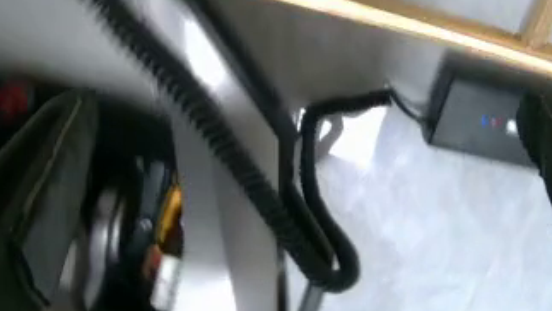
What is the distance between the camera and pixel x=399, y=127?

approximately 71.7 cm

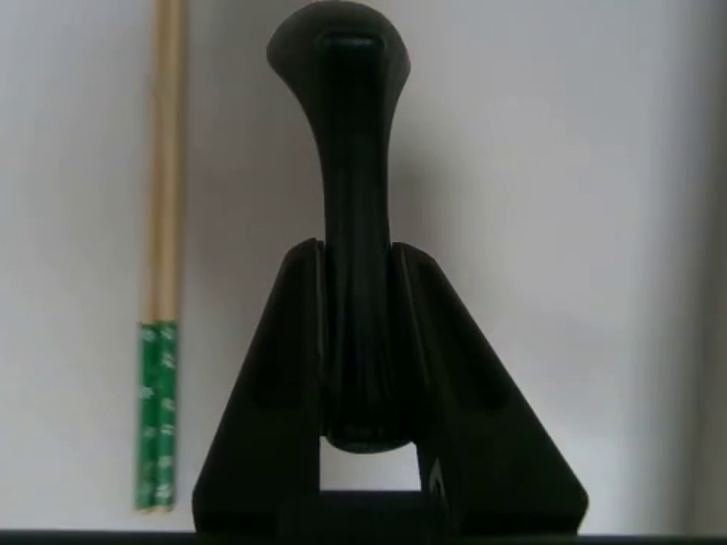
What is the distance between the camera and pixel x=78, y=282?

approximately 20.6 cm

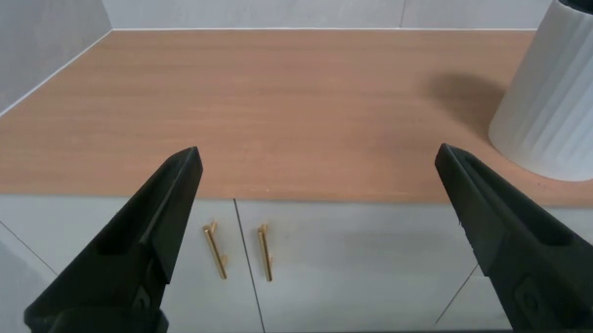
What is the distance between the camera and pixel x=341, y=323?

approximately 80.3 cm

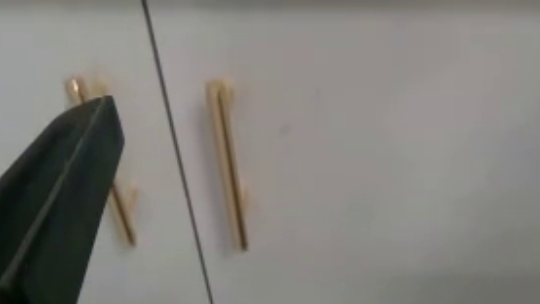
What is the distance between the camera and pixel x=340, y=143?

approximately 41.0 cm

